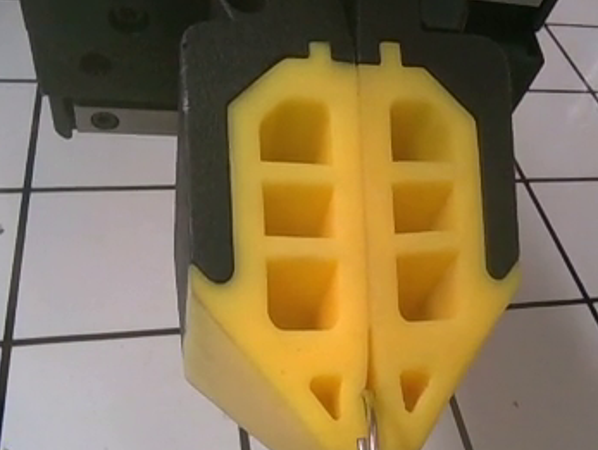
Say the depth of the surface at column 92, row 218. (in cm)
Around 37.3cm

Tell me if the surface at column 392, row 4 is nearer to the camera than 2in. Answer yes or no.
No

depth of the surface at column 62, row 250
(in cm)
Around 35.5cm

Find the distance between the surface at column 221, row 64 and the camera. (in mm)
Around 103mm

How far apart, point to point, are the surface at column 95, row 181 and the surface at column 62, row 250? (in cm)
Around 5.3cm

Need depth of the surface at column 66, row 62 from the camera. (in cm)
Around 13.0cm

